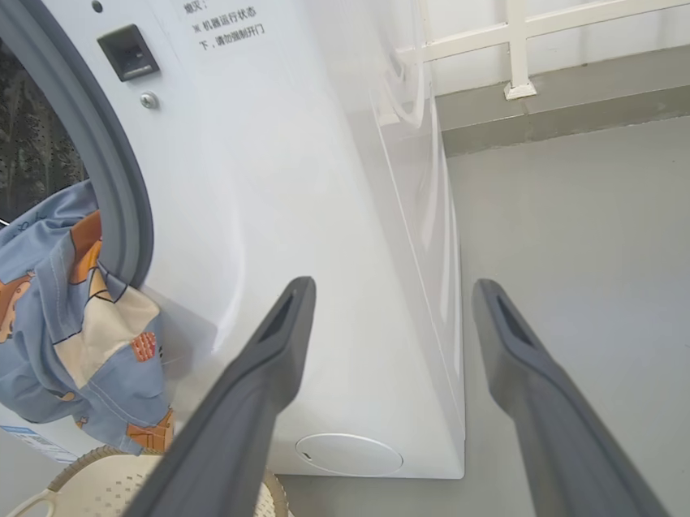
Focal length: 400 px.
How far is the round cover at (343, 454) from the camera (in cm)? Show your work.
Physical size ≈ 10.3 cm
Opposite edges: (297, 452), (402, 457)
Size in pixels = √((402 − 297)² + (457 − 452)²) = 105 px
Depth = focal length × physical size ÷ size in pixels = 400 × 10.3 ÷ 105 = 39.2 cm
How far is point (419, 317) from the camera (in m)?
0.252
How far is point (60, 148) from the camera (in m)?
0.522
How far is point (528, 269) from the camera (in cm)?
59.0
